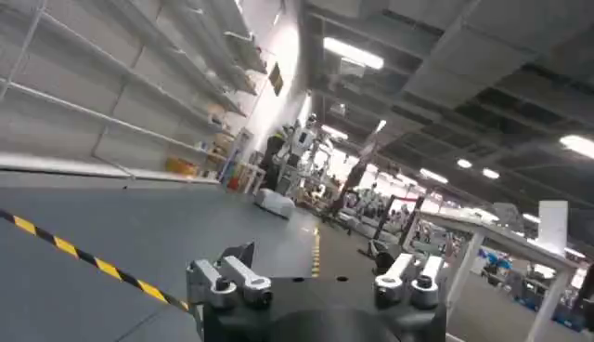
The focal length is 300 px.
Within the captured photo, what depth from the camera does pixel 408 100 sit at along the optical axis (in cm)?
719.2

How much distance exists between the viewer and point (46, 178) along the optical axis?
5.292 feet

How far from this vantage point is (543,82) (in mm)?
4805

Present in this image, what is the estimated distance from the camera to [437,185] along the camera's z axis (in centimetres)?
804.3

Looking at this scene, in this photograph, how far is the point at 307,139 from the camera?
195.99 inches

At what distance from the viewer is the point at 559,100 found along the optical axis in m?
4.737

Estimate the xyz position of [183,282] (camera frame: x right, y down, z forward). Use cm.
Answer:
(-48.3, 44.7, 125.2)

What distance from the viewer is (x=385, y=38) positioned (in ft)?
17.882

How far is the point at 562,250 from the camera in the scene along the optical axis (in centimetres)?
165.9

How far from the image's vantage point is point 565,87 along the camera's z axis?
185.77 inches
